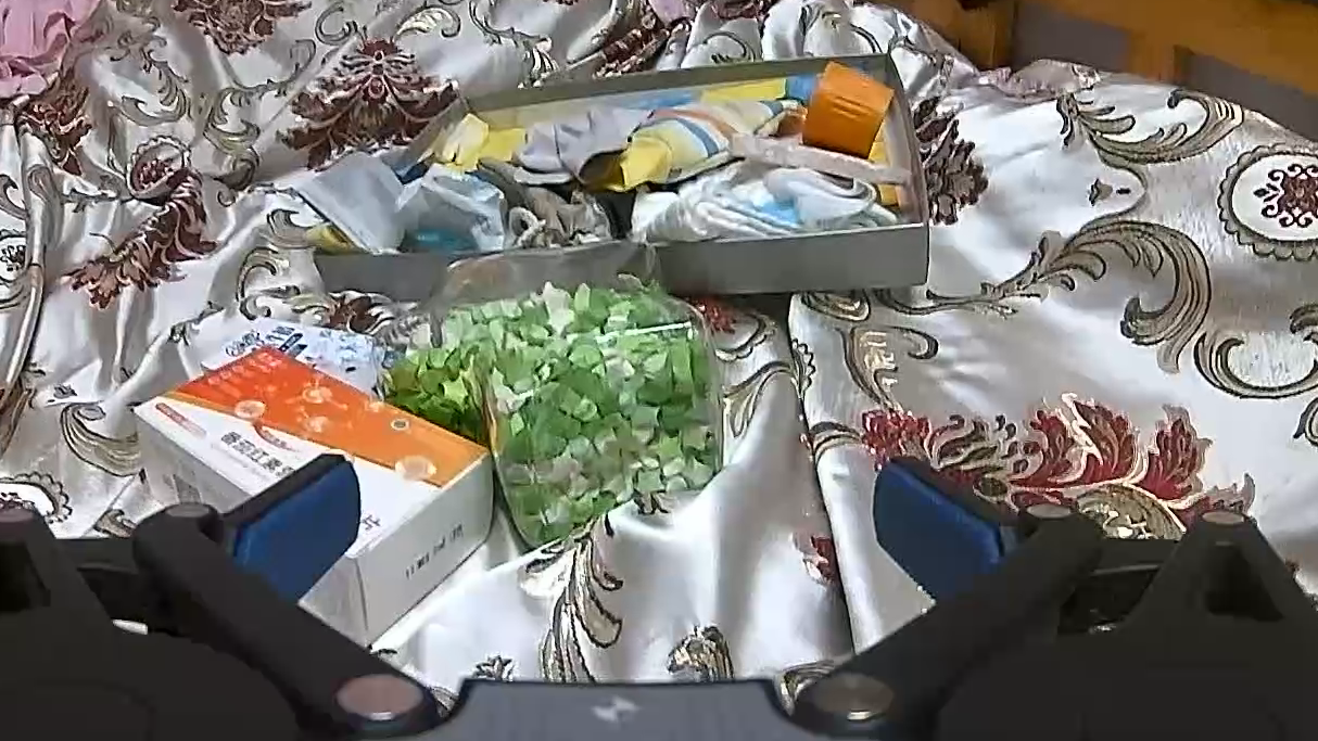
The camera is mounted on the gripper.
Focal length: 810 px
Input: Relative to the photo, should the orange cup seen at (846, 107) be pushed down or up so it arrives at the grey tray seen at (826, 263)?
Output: Down.
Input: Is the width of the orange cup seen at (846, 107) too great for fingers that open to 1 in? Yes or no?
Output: Yes.
